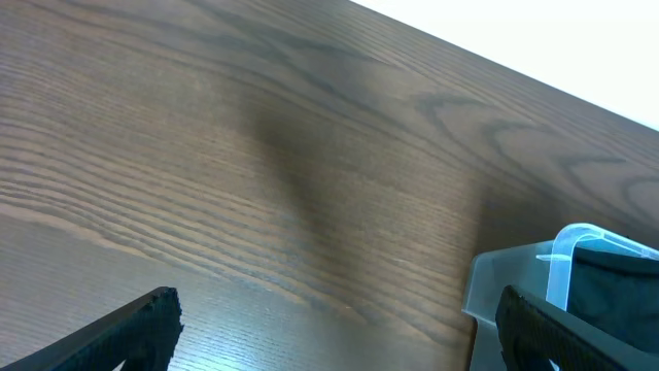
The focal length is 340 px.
Is the container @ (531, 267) within a radius of 0.4 m around the gripper fingertips?
(A) Yes
(B) No

(A)

